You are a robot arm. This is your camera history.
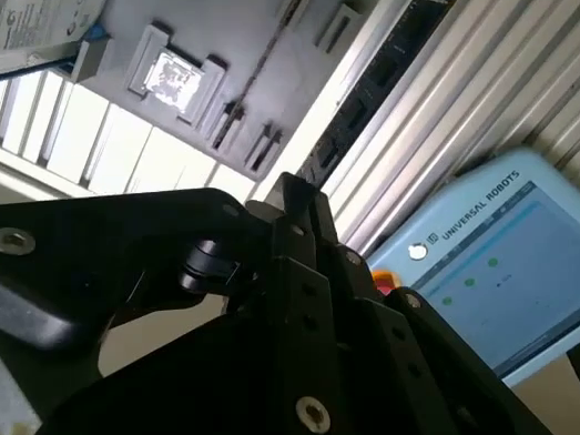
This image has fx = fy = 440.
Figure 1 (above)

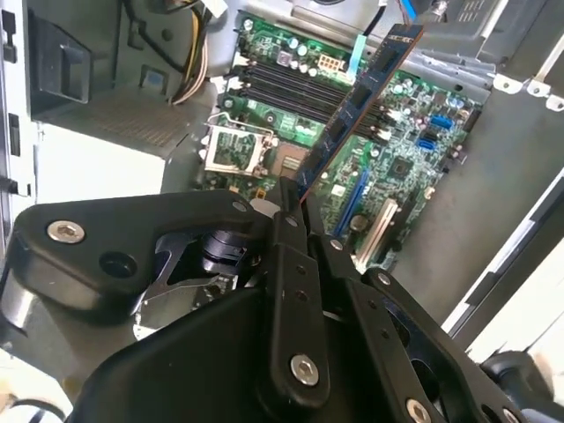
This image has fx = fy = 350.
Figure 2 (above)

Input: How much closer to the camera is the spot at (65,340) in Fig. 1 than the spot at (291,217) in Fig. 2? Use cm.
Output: 6.0 cm
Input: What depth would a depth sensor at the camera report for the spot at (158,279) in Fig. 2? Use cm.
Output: 9.1 cm
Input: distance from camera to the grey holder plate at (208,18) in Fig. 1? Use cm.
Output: 32.5 cm
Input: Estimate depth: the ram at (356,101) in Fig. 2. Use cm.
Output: 14.3 cm
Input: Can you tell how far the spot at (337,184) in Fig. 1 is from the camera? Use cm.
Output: 39.6 cm
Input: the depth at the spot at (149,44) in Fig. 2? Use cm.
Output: 32.4 cm
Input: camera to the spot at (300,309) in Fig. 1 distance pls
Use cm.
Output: 8.2 cm
